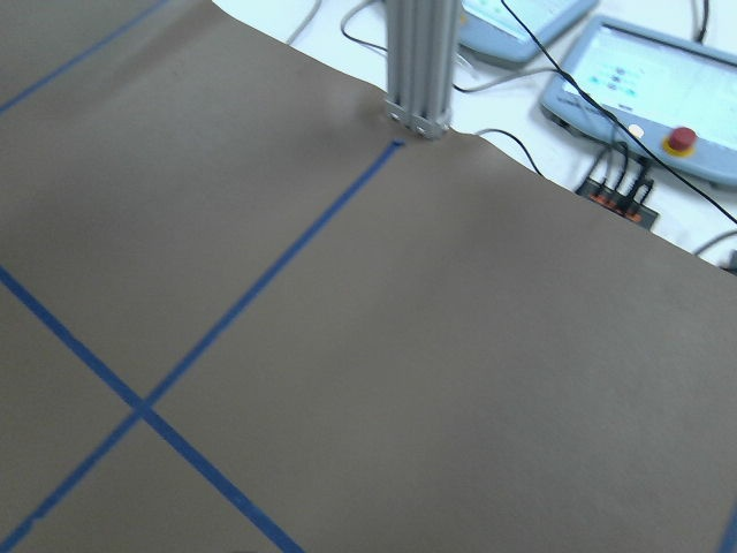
depth from camera for the spot at <716, 385>
(Unit: cm)
Answer:
41.9cm
Give me the depth of the spot at <408, 479>. (Unit: cm)
Answer:
39.2cm
Please report the distance between the lens and the spot at <71, 368>. (Unit: cm)
Answer:
44.5cm
depth of the spot at <540, 125>
(Unit: cm)
Answer:
70.8cm
What is the depth value of the spot at <181, 76>? (Unit: cm)
Answer:
62.9cm
Tell me how far into the scene the spot at <412, 490> sits, measured from the camera. (Unit: cm)
Answer:
38.8cm
